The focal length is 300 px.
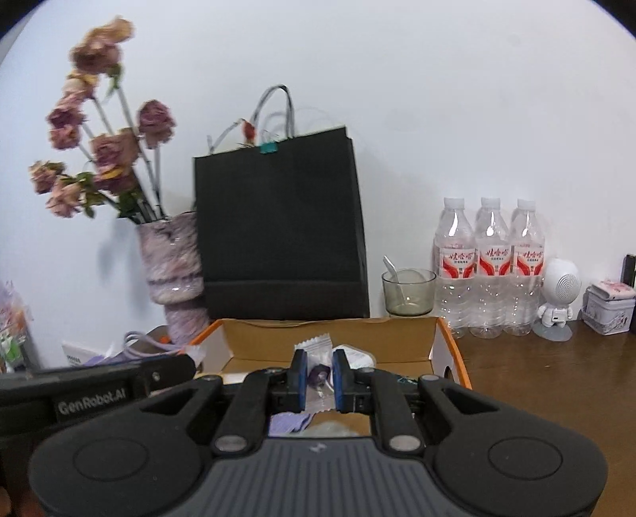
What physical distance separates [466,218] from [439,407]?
411 millimetres

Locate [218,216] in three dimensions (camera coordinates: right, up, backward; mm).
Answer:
(-151, 104, -416)

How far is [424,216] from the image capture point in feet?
1.476

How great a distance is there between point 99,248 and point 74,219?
0.164 metres

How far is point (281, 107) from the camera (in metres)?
0.441

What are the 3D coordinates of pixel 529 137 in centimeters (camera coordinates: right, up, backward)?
(35.1, 24.9, -35.5)

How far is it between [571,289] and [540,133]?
26.7 cm

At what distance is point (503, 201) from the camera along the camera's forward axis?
15.96 inches

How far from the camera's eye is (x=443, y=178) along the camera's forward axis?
16.59 inches

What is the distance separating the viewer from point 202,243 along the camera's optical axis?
0.430 meters

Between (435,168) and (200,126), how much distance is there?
0.438 meters

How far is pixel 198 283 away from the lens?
0.483m

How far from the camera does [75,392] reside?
0.070 meters

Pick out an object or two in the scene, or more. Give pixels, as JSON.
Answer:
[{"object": "clear packet", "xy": [318, 358]}]

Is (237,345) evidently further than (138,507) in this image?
Yes

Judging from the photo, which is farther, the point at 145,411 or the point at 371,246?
the point at 371,246

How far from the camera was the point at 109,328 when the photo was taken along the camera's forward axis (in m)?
0.736

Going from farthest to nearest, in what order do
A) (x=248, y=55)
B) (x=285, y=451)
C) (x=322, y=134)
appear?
1. (x=248, y=55)
2. (x=322, y=134)
3. (x=285, y=451)
